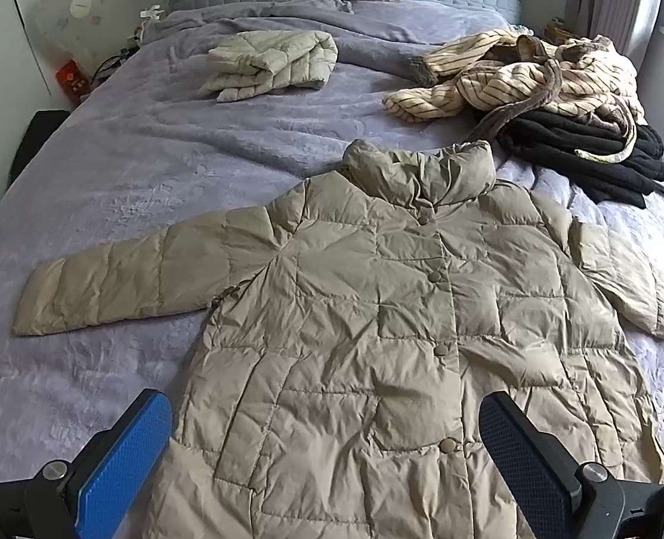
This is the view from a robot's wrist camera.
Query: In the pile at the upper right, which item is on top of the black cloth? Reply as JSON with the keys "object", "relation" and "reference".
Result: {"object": "striped cloth", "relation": "on", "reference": "black cloth"}
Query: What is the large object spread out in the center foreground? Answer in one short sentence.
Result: It is a tan quilted puffer coat.
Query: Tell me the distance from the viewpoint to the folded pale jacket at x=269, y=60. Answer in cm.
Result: 76.9 cm.
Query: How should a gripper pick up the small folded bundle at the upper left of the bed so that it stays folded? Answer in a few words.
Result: Grip all its layers together and lift gently.
